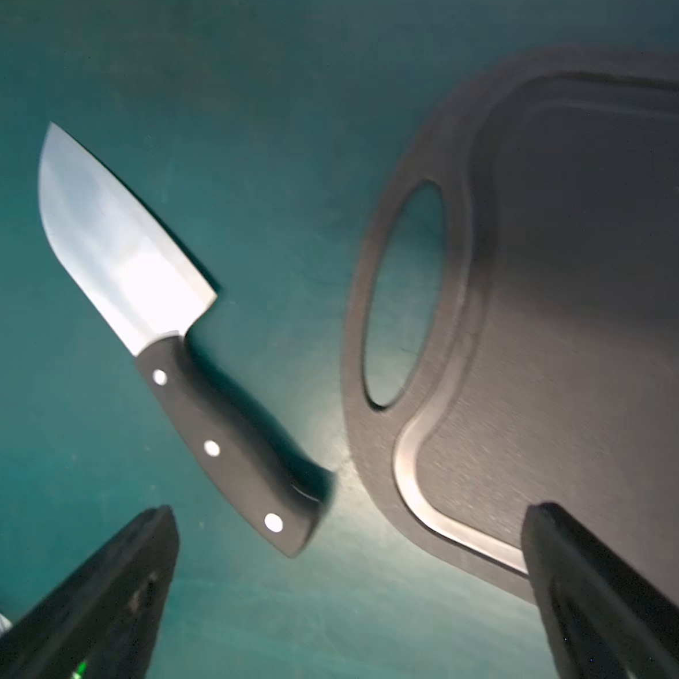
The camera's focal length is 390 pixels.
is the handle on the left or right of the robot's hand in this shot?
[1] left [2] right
[1] left
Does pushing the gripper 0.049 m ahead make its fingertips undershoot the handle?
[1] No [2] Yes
[2] Yes
